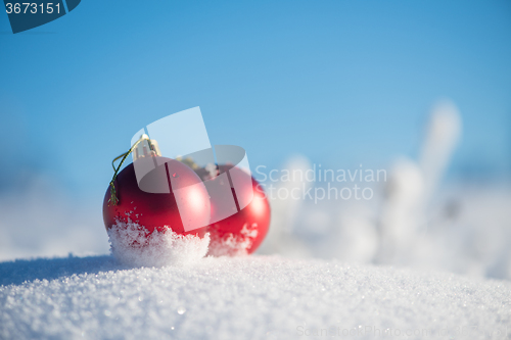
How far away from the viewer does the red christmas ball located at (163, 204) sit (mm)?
191
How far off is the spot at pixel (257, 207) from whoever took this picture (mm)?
250
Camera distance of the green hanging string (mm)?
200
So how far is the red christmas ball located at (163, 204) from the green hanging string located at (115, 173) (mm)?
36
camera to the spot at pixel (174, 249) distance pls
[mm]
193
